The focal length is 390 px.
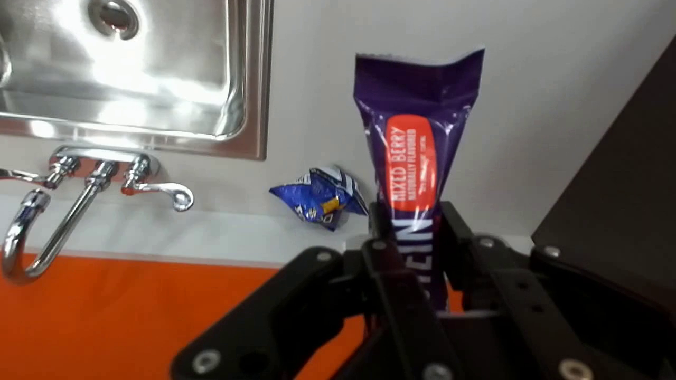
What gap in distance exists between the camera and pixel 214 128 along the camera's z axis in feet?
1.980

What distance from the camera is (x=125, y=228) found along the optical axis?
24.65 inches

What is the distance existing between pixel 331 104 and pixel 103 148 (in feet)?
1.157

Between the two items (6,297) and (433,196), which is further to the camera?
(6,297)

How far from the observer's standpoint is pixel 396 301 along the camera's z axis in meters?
0.091

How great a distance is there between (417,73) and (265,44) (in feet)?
1.280

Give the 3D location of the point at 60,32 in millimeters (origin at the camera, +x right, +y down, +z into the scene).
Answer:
(-416, -227, 572)

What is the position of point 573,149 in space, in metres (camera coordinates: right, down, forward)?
(0.378, -0.059, 0.627)

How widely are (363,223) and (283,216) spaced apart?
0.147 m

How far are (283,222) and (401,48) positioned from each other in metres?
0.360

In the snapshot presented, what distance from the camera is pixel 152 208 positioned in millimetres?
666

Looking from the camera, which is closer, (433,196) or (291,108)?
(433,196)

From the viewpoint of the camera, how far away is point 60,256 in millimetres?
586

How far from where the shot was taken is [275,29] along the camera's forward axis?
483 millimetres

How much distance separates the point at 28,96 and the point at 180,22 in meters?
0.262

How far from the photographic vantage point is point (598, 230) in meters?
0.609

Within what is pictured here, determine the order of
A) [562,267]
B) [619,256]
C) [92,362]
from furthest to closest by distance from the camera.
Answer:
[619,256] → [92,362] → [562,267]

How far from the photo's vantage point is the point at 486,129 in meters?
0.592

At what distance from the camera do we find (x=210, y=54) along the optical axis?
0.597 metres

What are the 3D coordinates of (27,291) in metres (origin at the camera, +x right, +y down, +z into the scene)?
(-0.438, 0.147, 0.538)

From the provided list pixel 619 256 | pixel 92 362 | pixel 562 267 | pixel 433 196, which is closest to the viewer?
pixel 562 267

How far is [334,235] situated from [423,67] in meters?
0.565
